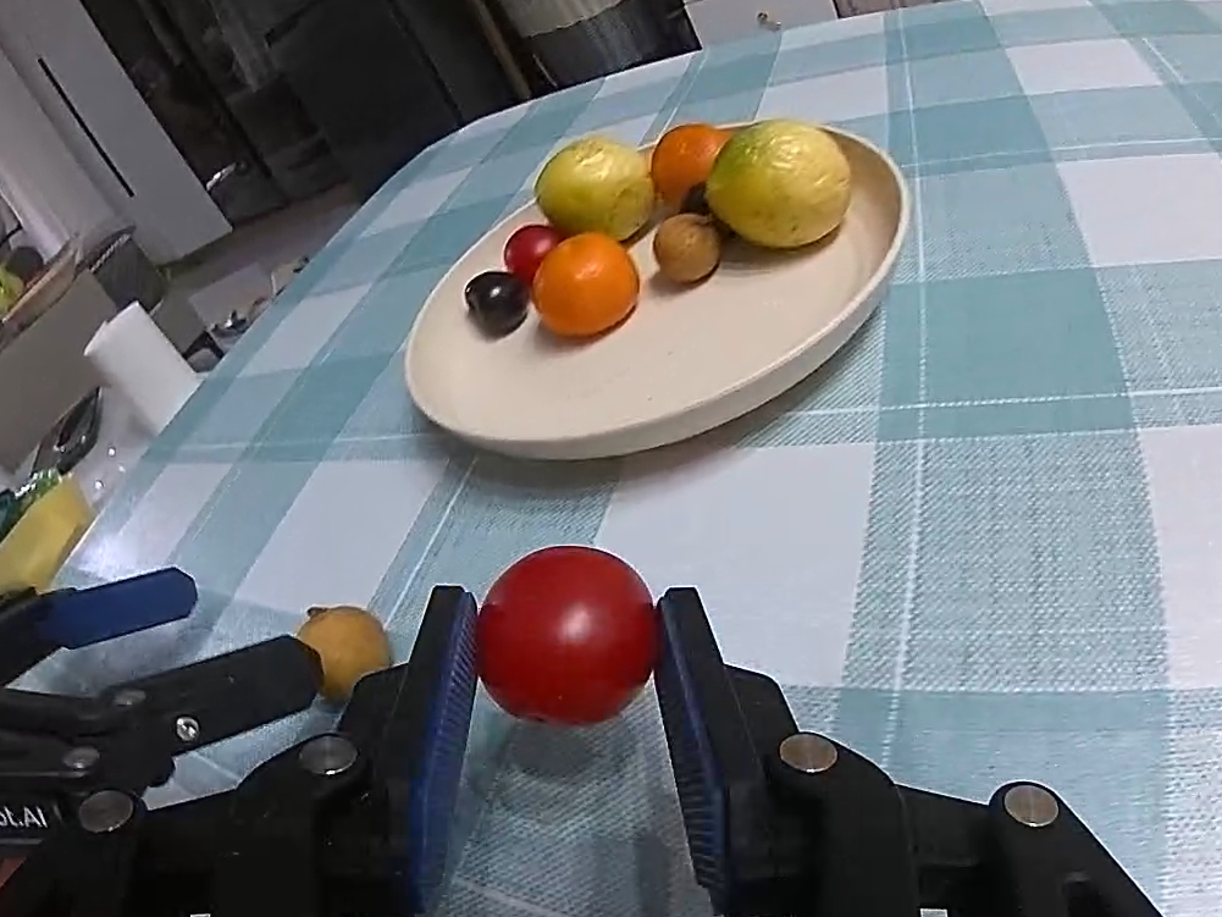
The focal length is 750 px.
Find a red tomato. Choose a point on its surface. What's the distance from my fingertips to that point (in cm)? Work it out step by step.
Where the fingertips would meet: pixel (570, 637), depth ≈ 12.9 cm
Red tomato: pixel (564, 635), depth ≈ 11.6 cm
Forward = object depth − fingertip depth = 11.6 − 12.9 = -1.3 cm
Right of the fingertips ≈ -0.1 cm
Down from the fingertips ≈ -0.4 cm
Straight-line distance = √(forward² + right² + down²) = √((-1.3)² + (-0.1)² + (-0.4)²) = 1.4 cm
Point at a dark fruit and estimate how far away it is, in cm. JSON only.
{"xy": [497, 299], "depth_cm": 30.6}
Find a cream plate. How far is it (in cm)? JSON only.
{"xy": [700, 354], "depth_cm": 25.0}
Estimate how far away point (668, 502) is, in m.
0.21
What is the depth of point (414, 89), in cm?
195.3
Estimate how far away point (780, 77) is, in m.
0.42
